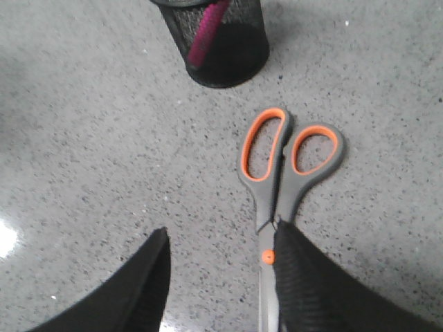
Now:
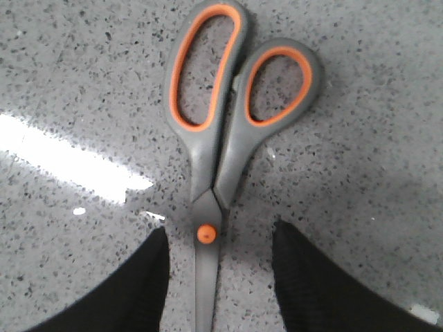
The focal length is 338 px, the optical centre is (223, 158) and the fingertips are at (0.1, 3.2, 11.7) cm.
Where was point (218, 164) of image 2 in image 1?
[276, 203]
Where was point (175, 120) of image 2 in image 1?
[245, 175]
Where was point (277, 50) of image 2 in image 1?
[312, 128]
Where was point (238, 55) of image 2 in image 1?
[285, 135]
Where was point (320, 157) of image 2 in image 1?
[357, 199]
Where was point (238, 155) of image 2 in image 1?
[289, 195]
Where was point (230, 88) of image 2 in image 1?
[281, 153]
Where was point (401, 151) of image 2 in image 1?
[427, 191]
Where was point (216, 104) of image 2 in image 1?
[271, 163]
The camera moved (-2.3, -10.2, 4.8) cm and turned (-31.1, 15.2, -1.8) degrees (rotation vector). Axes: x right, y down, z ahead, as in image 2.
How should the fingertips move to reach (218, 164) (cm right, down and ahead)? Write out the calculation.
Same point in image 1: (276, 203)
Lens distortion: small
Without the rotation = (276, 203) rotated by (31.1, -15.2, 1.8) degrees = (186, 10)
Disparity in y = 10 - 164 = -154 px
Pixels from centre = 10 - 158 = -148 px
Depth = (focal length * move down - pixels from centre * move ahead) / disparity = (338 * (-10.2) - (-148) * 4.8) / (-154) = (-3447.6 - (-710.4)) / (-154) = -2737.2 / (-154) = 17.8 cm
Right of the camera = (x - centre x) * depth / focal length = (218 - 223) * 17.8 / 338 = -0.3 cm
Down from the camera = (y - centre y) * depth / focal length = (164 - 158) * 17.8 / 338 = 0.3 cm
From the fingertips = (right, down, depth) - fingertips = (-0.3, 0.3, 17.8) - (0.1, 3.2, 11.7) = (-0.4, -2.9, 6.1) cm
Would closing now pinch that exact spot? no
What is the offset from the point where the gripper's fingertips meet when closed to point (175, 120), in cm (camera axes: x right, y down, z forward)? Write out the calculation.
Same point in image 1: (245, 175)
Lens distortion: small
Without the rotation = (245, 175) rotated by (31.1, -15.2, 1.8) degrees = (151, -27)
Disparity in y = -27 - 120 = -147 px
Pixels from centre = -27 - 158 = -185 px
Depth = (focal length * move down - pixels from centre * move ahead) / disparity = (338 * (-10.2) - (-185) * 4.8) / (-147) = (-3447.6 - (-888)) / (-147) = -2559.6 / (-147) = 17.4 cm
Right of the camera = (x - centre x) * depth / focal length = (175 - 223) * 17.4 / 338 = -2.5 cm
Down from the camera = (y - centre y) * depth / focal length = (120 - 158) * 17.4 / 338 = -2.0 cm
From the fingertips = (right, down, depth) - fingertips = (-2.5, -2.0, 17.4) - (0.1, 3.2, 11.7) = (-2.6, -5.2, 5.7) cm
Would closing now pinch that exact spot? no
